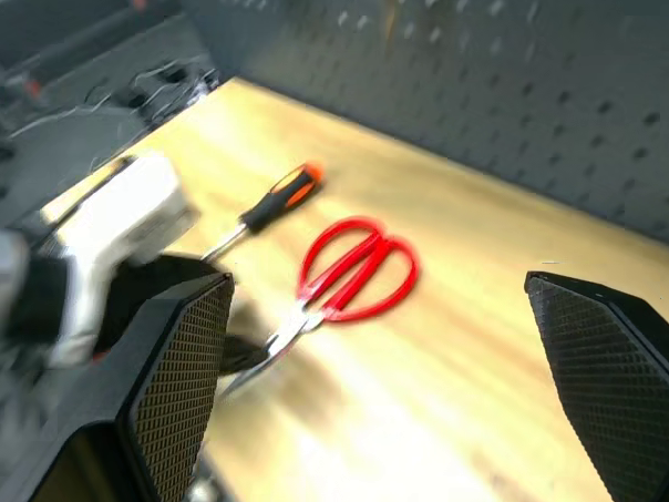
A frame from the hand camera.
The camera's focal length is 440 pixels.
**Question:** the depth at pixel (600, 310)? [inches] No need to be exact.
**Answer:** Somewhere near 3 inches.

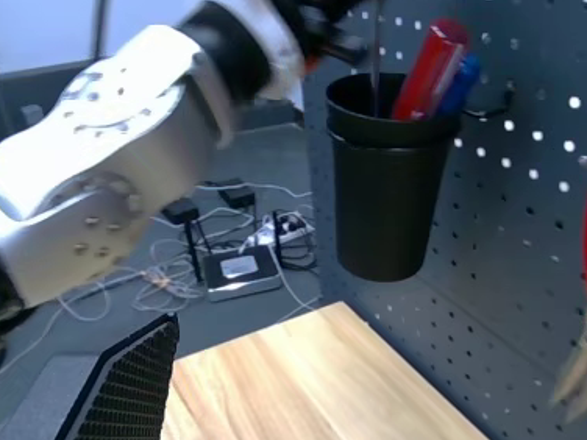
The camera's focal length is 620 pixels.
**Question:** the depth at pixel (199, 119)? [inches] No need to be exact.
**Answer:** Somewhere near 10 inches.

